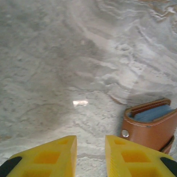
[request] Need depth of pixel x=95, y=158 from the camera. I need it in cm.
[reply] 13.7
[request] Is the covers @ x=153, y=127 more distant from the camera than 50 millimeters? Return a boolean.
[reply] True
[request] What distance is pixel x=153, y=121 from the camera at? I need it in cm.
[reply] 12.2
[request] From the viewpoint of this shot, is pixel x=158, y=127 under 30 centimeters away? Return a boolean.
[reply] True
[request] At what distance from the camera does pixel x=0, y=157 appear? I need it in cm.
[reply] 8.9
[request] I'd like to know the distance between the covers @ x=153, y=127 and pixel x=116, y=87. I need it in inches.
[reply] 1.8
